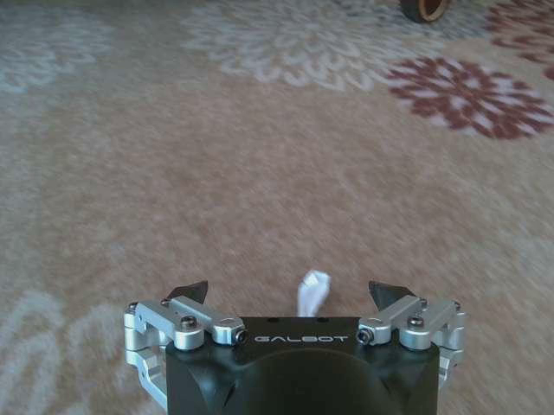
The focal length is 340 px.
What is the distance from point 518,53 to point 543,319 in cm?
55.2

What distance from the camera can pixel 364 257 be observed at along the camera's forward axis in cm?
28.7

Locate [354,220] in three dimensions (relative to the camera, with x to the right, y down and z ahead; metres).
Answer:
(0.076, 0.010, 0.315)

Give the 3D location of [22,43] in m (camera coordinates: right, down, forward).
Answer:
(-0.394, -0.262, 0.528)

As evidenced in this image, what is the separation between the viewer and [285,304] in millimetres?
255

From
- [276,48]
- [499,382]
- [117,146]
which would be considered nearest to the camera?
[499,382]

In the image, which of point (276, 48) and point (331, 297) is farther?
point (276, 48)

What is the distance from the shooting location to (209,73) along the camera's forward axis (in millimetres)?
493

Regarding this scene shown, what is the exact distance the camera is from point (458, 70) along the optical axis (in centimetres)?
54.0

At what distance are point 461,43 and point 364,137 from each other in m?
0.387

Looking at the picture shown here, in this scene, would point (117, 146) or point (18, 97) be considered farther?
point (18, 97)

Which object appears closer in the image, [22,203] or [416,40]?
[22,203]

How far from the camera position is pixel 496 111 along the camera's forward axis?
1.500 ft

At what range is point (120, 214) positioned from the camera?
307 mm

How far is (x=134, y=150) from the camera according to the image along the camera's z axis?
0.370 meters

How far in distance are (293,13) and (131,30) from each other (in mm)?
315

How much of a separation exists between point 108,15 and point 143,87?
0.287 meters

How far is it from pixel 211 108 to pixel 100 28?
32.7cm

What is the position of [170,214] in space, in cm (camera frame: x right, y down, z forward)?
(-9.4, 0.5, 31.0)

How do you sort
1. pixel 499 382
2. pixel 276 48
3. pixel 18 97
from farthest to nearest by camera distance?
1. pixel 276 48
2. pixel 18 97
3. pixel 499 382

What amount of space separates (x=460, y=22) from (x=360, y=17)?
0.703 ft

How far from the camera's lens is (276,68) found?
0.514 metres

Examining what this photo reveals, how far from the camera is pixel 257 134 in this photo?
0.399m
